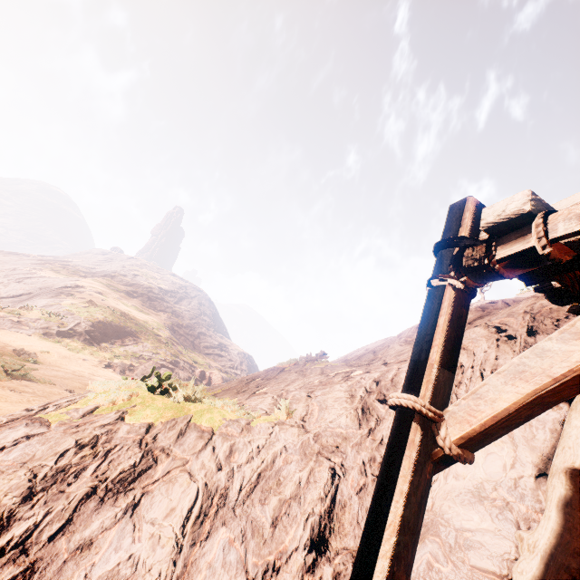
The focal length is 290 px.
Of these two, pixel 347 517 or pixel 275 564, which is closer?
pixel 275 564

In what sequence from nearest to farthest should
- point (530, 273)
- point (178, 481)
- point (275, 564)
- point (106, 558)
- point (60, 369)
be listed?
point (530, 273) < point (106, 558) < point (275, 564) < point (178, 481) < point (60, 369)

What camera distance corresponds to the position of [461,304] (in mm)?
2006

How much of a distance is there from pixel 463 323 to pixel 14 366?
22.2 meters

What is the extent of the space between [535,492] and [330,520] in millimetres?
2246

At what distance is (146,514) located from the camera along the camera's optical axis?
312 centimetres

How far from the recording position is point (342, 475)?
4109 millimetres

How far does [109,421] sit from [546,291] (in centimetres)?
527

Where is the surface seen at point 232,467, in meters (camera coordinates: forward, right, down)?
(3.87, -0.77, 2.36)

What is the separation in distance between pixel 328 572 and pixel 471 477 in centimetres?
189

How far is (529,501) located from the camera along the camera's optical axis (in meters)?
2.59

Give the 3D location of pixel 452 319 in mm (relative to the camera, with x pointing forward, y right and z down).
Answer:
(1961, 1100, 199)

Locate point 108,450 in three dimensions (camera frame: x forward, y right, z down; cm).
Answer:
(360, -226, 200)

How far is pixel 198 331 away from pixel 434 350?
214ft

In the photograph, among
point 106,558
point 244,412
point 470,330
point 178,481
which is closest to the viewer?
point 106,558

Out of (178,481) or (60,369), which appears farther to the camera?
(60,369)

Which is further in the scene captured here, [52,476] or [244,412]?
[244,412]

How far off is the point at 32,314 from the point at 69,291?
14.0 meters

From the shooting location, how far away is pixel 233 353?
6525 cm

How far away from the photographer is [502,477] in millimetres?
2781

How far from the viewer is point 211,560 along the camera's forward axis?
300cm

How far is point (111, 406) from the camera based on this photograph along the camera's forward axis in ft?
14.5

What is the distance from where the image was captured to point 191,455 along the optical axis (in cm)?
383
